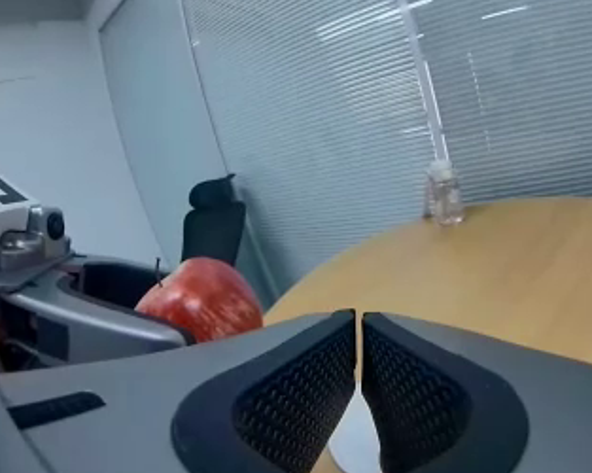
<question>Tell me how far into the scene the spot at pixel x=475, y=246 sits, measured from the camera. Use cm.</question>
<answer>56.9 cm.</answer>
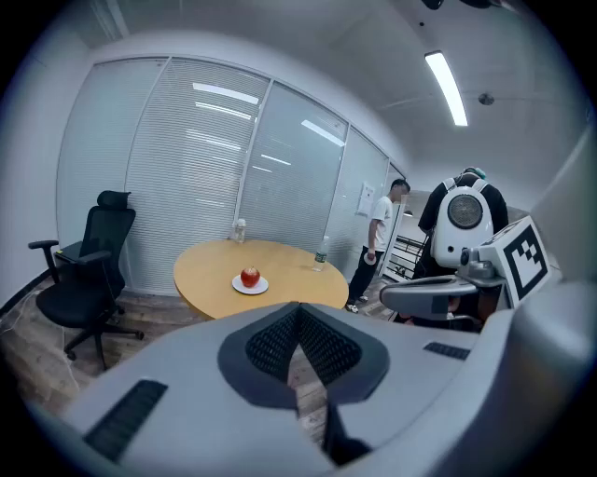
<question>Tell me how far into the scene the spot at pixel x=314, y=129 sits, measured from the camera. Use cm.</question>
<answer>132.9 cm.</answer>
